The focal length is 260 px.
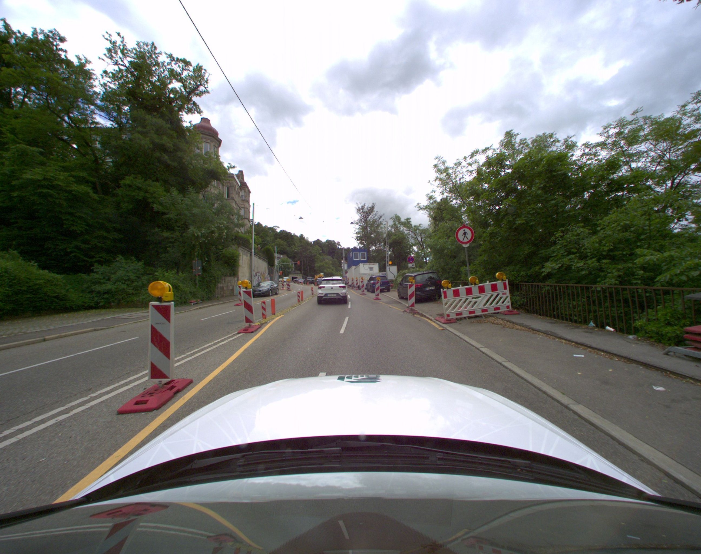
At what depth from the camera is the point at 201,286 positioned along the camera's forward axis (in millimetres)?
19585

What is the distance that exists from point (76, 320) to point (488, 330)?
16.2 m

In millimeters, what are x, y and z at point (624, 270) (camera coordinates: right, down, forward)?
(6330, -109, 6173)

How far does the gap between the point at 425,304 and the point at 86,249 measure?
2159 cm

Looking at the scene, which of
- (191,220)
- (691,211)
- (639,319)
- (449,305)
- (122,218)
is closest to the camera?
(691,211)

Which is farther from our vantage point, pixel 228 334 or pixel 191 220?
pixel 191 220

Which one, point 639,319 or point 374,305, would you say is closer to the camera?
point 639,319

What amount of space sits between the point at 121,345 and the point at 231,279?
18247 millimetres

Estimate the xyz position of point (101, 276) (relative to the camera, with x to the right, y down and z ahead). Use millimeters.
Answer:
(-15449, 90, 15939)

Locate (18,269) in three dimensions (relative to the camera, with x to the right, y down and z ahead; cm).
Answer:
(-1604, -27, 1248)

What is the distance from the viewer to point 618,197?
8285mm

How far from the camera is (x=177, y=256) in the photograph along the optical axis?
2084 cm

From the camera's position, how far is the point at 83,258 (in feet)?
55.9

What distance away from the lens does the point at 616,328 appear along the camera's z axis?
5353 mm

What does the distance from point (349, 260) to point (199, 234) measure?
1156 inches

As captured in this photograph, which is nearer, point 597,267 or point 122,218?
point 597,267

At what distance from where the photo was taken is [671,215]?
580 cm

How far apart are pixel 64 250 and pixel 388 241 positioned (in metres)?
29.1

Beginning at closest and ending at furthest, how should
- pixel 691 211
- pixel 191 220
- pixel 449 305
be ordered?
1. pixel 691 211
2. pixel 449 305
3. pixel 191 220

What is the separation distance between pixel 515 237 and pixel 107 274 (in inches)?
878

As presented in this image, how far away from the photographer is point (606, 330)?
5405mm

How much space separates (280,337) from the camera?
6870 millimetres

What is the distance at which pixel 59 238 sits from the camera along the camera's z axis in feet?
54.9
